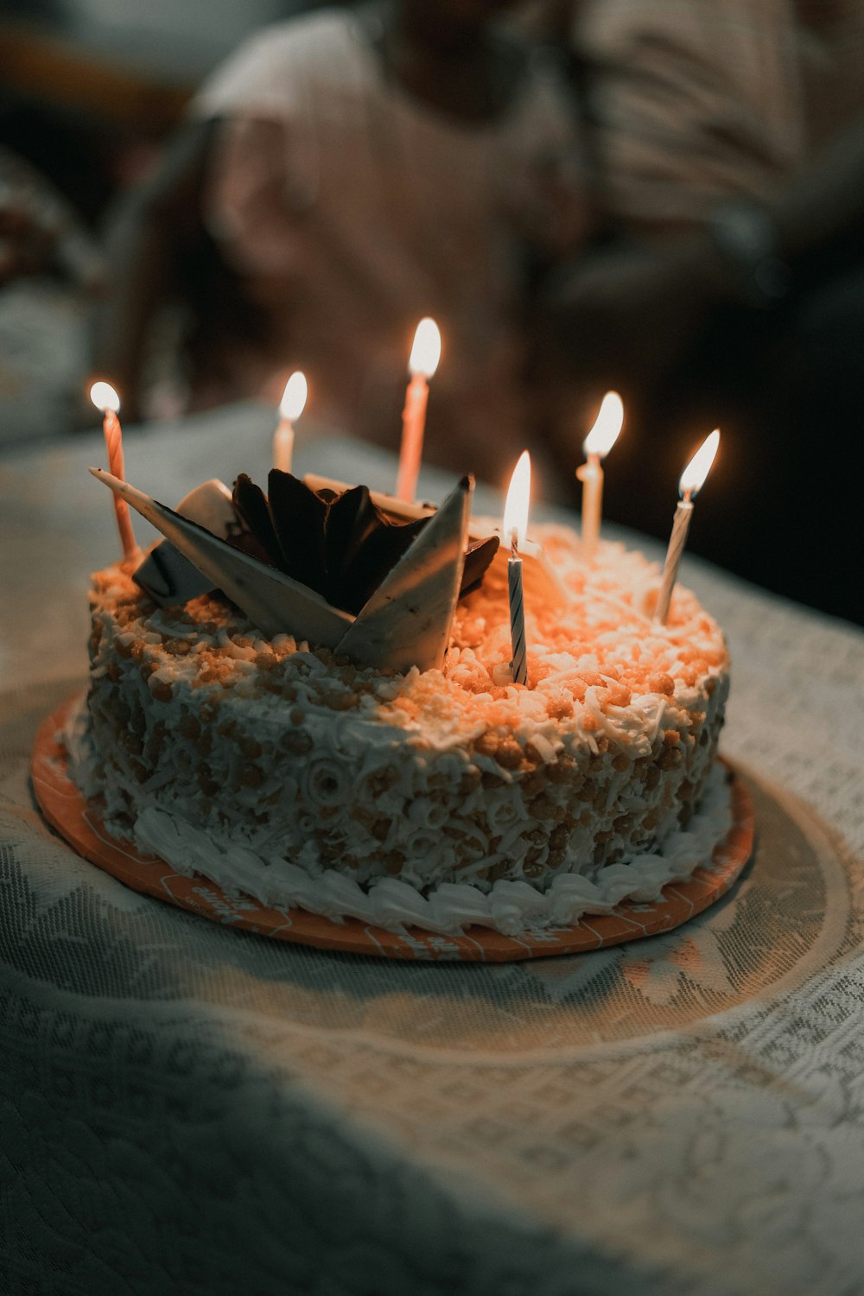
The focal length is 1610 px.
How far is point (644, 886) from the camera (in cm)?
54.4
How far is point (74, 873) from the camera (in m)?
0.532
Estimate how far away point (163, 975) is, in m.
0.497
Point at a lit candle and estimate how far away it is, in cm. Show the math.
Position in the image: (514, 559)
Endpoints: (517, 683), (524, 450)
Size in pixels = sqrt((524 - 517)^2 + (683 - 450)^2) = 233 px
Actual size ≈ 7.7 cm
Depth = focal length * actual size / size in pixels = 1610 * 7.7 / 233 = 53.2 cm
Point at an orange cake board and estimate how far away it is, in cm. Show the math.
Position in the image: (358, 930)
Endpoints: (41, 811), (715, 899)
Size in pixels = sqrt((715 - 41)^2 + (899 - 811)^2) = 680 px
Actual size ≈ 22.4 cm
Depth = focal length * actual size / size in pixels = 1610 * 22.4 / 680 = 53.0 cm
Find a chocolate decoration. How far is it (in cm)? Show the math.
Position in the image: (332, 538)
Endpoints: (238, 512), (482, 574)
Size in pixels = sqrt((482 - 238)^2 + (574 - 512)^2) = 252 px
Actual size ≈ 8.4 cm
Depth = focal length * actual size / size in pixels = 1610 * 8.4 / 252 = 53.7 cm
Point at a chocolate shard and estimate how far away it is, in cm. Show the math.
Position in the image: (241, 574)
Endpoints: (91, 471), (337, 642)
Size in pixels = sqrt((337 - 91)^2 + (642 - 471)^2) = 300 px
Actual size ≈ 9.9 cm
Depth = focal length * actual size / size in pixels = 1610 * 9.9 / 300 = 53.1 cm
